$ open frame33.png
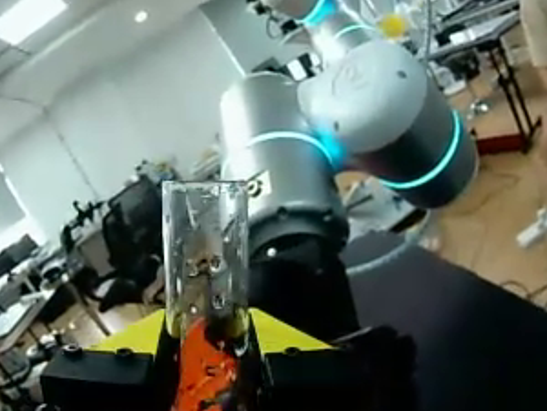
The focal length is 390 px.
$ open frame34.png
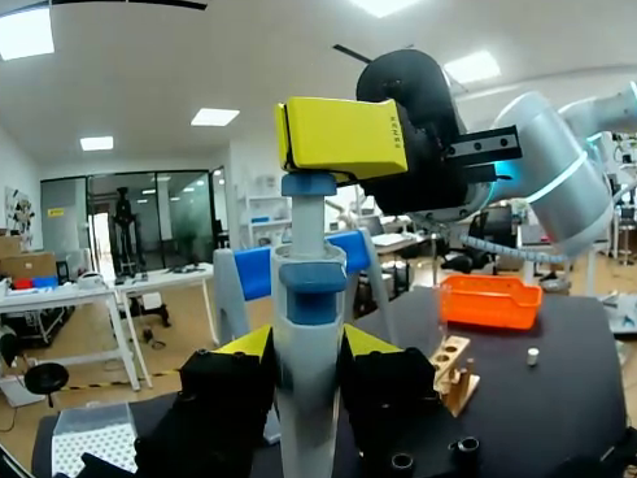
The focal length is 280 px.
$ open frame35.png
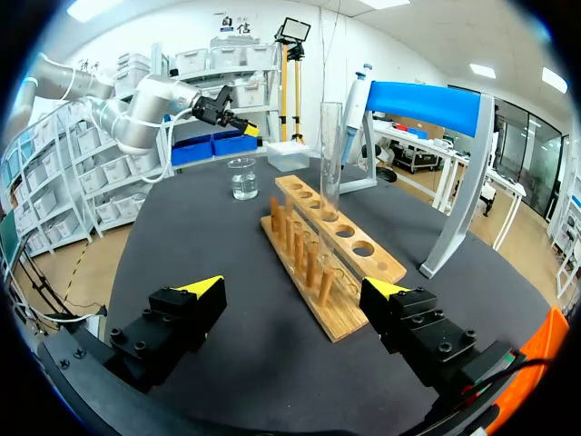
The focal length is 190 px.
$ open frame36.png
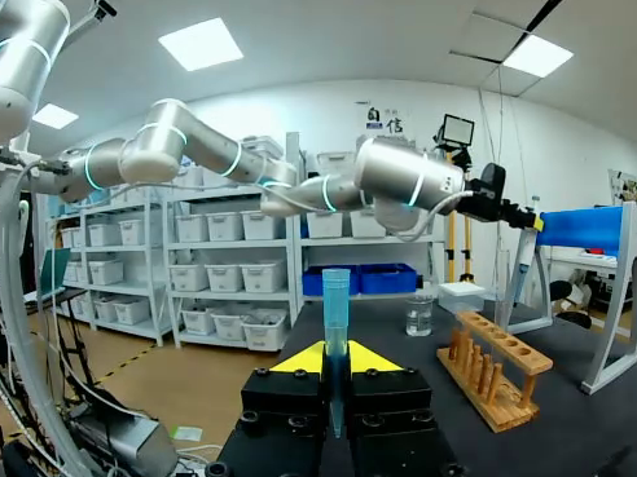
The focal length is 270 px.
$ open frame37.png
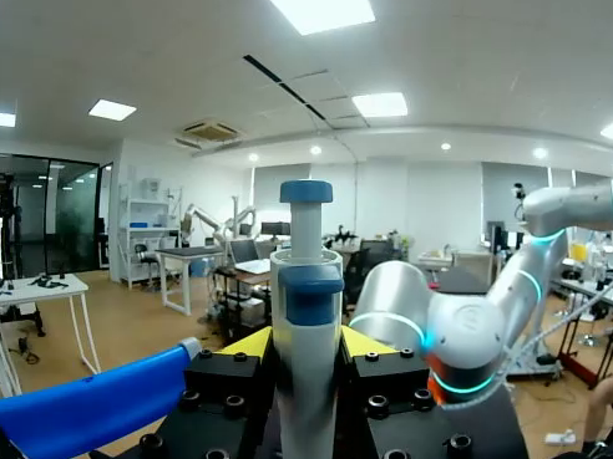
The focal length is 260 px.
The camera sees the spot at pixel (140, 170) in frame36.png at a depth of forty-seven centimetres.
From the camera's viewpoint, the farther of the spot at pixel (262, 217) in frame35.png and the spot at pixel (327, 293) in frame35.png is the spot at pixel (262, 217) in frame35.png.
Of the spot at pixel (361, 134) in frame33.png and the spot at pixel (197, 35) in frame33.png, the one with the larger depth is the spot at pixel (197, 35) in frame33.png.
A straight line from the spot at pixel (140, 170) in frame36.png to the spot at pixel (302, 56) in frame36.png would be two hundred thirty centimetres long.
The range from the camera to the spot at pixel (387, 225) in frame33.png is two hundred nine centimetres.
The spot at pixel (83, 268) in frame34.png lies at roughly three hundred ninety-eight centimetres from the camera.
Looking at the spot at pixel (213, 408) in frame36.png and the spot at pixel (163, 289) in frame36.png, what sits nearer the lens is the spot at pixel (213, 408) in frame36.png.
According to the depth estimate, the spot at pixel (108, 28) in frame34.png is one hundred thirteen centimetres from the camera.
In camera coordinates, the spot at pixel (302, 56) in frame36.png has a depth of two hundred fifteen centimetres.
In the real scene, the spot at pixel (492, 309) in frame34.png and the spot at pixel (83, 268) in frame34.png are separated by six hundred twelve centimetres, point to point.
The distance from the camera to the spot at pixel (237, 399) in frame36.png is one hundred forty-three centimetres.
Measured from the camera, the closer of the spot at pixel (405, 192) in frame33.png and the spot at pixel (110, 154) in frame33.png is the spot at pixel (405, 192) in frame33.png.
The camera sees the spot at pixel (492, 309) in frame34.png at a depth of fifty-five centimetres.
